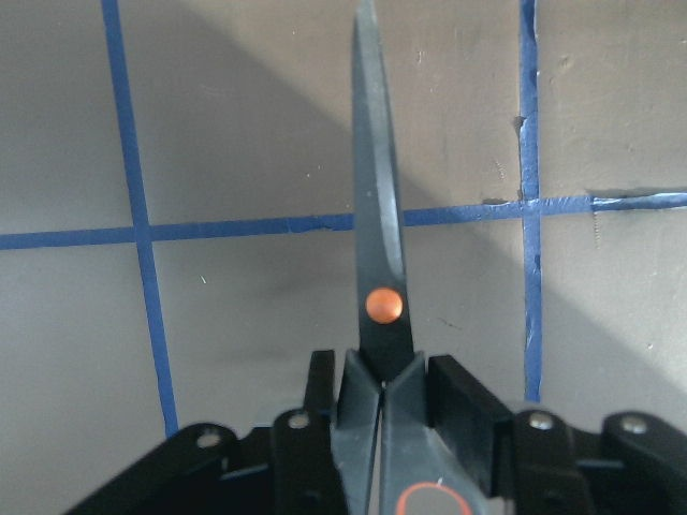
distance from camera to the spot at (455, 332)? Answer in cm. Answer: Approximately 31.3 cm.
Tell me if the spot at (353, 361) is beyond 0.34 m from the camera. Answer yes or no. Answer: No.
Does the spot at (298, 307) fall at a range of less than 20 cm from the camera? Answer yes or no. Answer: No.
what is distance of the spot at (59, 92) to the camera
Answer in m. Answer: Approximately 0.298 m.
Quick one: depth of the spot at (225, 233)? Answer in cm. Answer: Approximately 30.8 cm.
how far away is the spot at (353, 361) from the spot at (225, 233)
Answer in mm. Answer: Approximately 190 mm.
